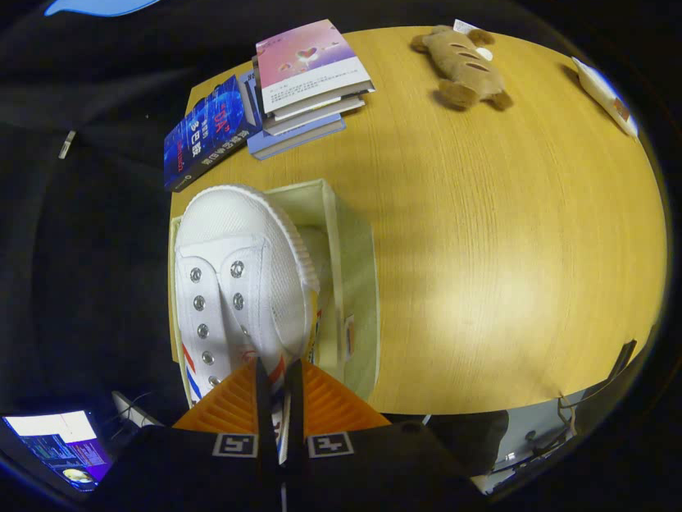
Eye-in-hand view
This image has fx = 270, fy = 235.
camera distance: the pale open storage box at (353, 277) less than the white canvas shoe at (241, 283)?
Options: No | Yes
No

